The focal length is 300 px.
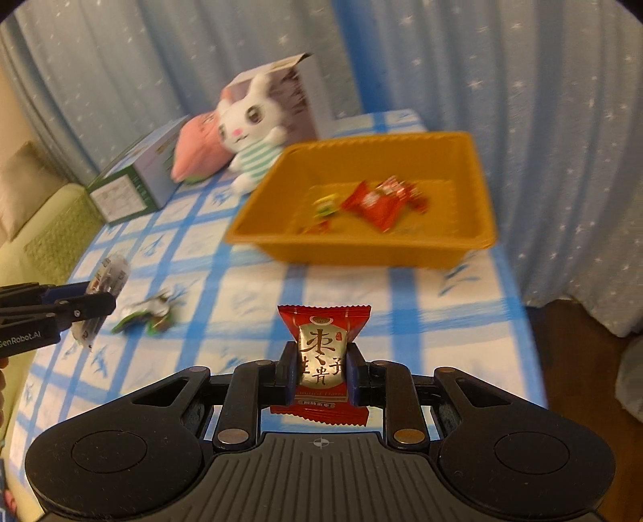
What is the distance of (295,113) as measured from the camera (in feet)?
1.524

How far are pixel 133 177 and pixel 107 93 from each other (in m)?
0.688

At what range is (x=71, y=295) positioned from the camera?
7.83 inches

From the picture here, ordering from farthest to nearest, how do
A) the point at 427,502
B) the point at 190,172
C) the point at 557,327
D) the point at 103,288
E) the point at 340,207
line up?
the point at 557,327 > the point at 190,172 > the point at 340,207 > the point at 103,288 > the point at 427,502

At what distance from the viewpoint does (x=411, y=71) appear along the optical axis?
0.532 metres

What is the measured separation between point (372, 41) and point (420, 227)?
0.494 m

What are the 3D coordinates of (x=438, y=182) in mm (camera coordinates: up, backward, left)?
(134, -382, -164)

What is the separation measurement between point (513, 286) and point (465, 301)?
0.056m

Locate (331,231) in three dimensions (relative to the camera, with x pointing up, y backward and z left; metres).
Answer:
(0.060, -0.380, -0.014)

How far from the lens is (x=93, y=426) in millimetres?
49

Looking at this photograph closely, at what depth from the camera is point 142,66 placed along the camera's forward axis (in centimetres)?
62.3

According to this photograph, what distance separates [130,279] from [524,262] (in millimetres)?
1063

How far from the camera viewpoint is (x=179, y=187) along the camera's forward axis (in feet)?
2.055

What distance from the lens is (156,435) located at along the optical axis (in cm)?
5.2

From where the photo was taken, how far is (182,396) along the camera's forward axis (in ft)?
0.230

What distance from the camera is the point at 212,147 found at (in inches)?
21.31

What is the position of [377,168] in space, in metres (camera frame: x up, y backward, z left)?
(0.157, -0.404, -0.081)

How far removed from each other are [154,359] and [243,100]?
40.6 centimetres

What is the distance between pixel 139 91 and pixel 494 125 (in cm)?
101.5

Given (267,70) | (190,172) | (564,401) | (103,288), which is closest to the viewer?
(103,288)

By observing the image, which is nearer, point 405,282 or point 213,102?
point 405,282

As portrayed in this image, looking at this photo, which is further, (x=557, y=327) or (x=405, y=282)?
(x=557, y=327)

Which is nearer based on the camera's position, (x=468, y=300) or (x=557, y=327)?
(x=468, y=300)
